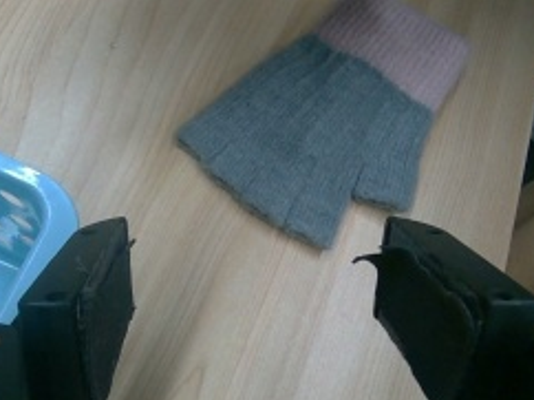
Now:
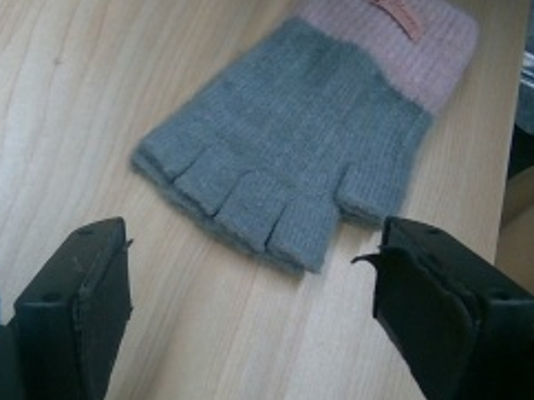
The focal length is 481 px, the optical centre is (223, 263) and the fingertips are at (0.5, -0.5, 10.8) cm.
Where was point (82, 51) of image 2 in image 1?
[135, 39]
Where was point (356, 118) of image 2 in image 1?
[367, 120]
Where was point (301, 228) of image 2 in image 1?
[317, 212]
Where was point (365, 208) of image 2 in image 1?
[377, 196]
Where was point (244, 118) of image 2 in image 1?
[268, 114]
